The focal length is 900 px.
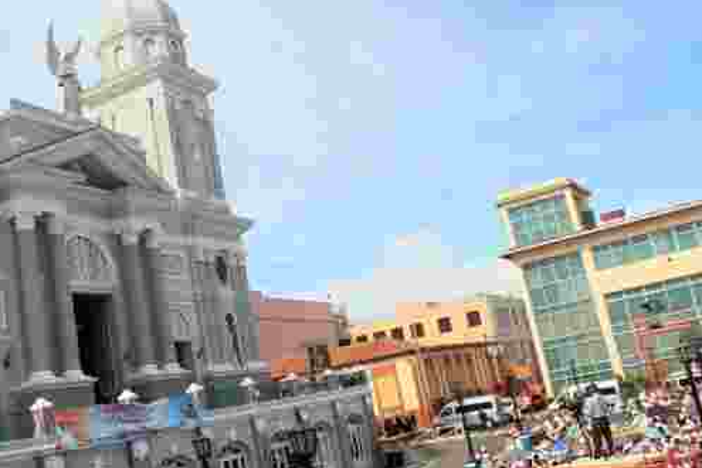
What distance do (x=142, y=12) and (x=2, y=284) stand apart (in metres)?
18.6

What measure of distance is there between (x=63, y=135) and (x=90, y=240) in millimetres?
4111

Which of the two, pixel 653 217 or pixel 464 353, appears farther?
pixel 464 353

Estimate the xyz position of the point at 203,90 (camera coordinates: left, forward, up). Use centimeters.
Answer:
(741, 4416, 721)

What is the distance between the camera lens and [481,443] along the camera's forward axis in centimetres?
4851

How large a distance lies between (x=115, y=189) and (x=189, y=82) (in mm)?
10668

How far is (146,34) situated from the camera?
138ft

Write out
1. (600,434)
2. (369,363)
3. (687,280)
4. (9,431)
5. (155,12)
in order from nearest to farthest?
(9,431)
(600,434)
(155,12)
(687,280)
(369,363)

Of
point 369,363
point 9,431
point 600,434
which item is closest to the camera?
point 9,431

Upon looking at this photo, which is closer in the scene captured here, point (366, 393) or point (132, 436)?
point (132, 436)

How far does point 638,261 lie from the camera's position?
5613 centimetres

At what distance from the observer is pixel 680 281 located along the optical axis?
181 ft

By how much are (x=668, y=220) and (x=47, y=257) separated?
3880cm

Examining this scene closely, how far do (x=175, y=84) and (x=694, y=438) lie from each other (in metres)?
26.2

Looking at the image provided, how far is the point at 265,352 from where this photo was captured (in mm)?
71646

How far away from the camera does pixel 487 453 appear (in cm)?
4245

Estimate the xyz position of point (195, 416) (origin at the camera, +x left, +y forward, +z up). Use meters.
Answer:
(5.06, 29.07, -5.83)

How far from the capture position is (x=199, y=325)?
3809 cm

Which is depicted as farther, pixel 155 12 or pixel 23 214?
pixel 155 12

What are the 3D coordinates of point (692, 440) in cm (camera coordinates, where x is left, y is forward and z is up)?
(-1050, 2982, -633)

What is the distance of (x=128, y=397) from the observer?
2701 cm

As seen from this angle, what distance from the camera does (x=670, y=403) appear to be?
139 feet

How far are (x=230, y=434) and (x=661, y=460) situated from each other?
13.9 metres
